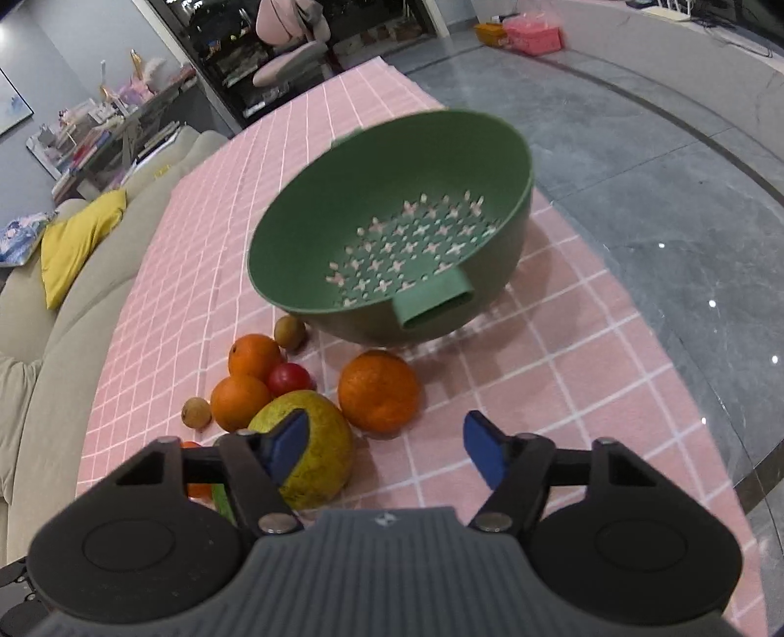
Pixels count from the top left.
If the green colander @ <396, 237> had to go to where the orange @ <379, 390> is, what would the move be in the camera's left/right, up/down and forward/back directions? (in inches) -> 0.4 inches left, 4.3 inches down, 4.6 inches back.
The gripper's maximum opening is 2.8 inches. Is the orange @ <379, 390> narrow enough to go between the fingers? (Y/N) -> Y.
